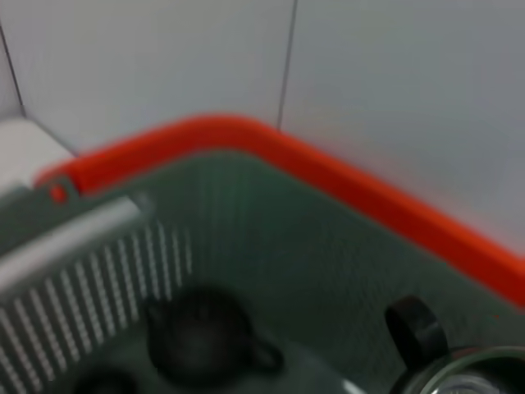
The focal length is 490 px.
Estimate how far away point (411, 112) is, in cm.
28.1
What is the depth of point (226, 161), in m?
0.342
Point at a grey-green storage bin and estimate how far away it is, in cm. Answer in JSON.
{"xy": [219, 200], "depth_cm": 36.2}
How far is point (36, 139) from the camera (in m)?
0.596
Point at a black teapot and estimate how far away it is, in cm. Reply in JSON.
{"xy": [203, 341], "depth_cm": 36.3}
